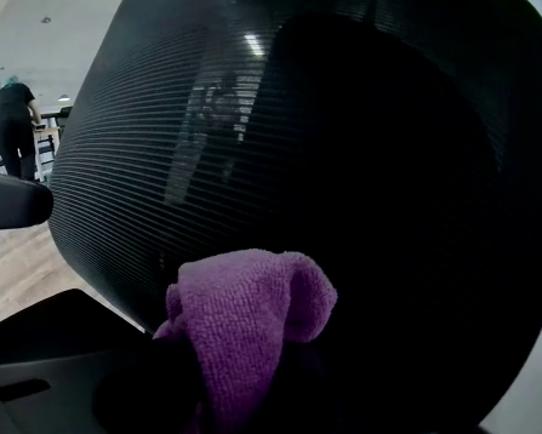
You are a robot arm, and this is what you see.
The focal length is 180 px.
How far is point (245, 338) from me, looking through this camera? Tell me briefly.
=> The depth at point (245, 338) is 6.4 centimeters.
Tell me how far it is between point (250, 280) and point (214, 363). Answer in a sentence.
=> Point (214, 363) lies at a distance from point (250, 280) of about 3.8 centimeters.
I want to know how far point (234, 347) is from the camera. Tell me briefly.
=> The camera is separated from point (234, 347) by 6.1 centimeters.
How far is point (240, 313) to point (57, 165)? Answer in a sentence.
=> The segment joining point (240, 313) and point (57, 165) has a length of 26.1 centimeters.
What depth does the camera see point (217, 302) at? Tell me briefly.
=> The photo places point (217, 302) at a depth of 6.7 centimeters.
What's the distance between point (234, 347) and point (245, 338)? Answer in a sentence.
=> The vector from point (234, 347) to point (245, 338) has a length of 0.6 centimeters.
What's the distance to point (57, 165) from the camera position? Tell me briefly.
=> Point (57, 165) appears at a camera distance of 12.1 centimeters.
